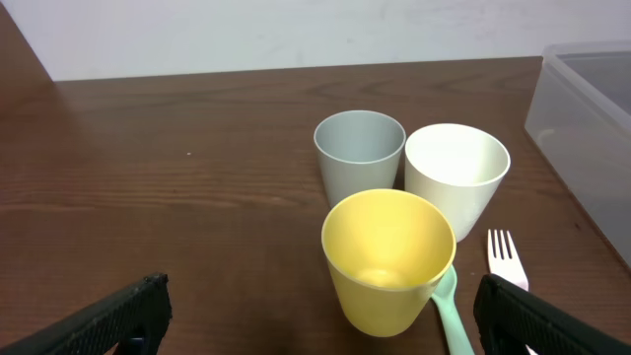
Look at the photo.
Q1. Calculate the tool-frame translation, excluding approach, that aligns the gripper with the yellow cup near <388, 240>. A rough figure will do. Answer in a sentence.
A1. To center the yellow cup near <388, 240> on the tool axis, the gripper moves 5 cm right and 7 cm down.

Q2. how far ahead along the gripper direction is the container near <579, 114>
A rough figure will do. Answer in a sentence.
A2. Depth-wise, along the approach, the container near <579, 114> lies in front of the fingers by 22 cm.

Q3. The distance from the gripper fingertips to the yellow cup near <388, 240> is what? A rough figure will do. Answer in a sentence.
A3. The yellow cup near <388, 240> sits 15 cm from the gripper's fingertips.

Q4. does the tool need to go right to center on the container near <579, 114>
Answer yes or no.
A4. yes

